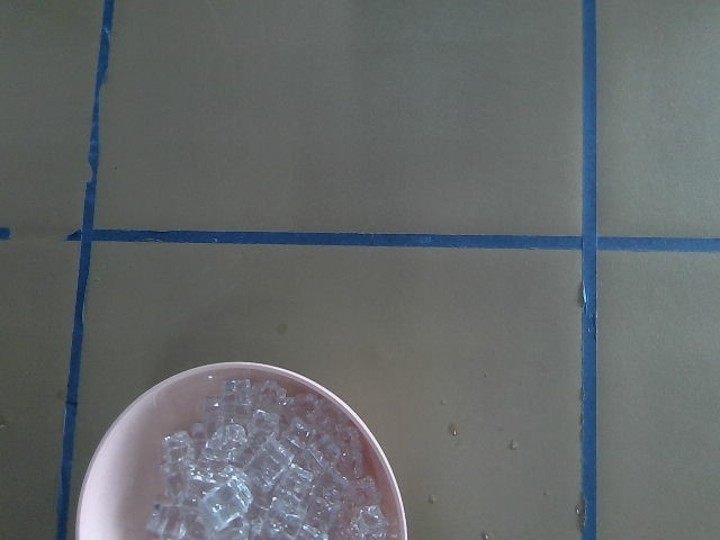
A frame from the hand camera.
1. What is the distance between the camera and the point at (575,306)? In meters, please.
Around 0.387 m.
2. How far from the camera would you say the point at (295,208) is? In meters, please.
Maybe 0.419 m.
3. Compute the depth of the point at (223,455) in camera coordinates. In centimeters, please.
Its depth is about 35.9 cm.
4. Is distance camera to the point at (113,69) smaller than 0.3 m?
No
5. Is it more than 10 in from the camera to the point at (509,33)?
Yes
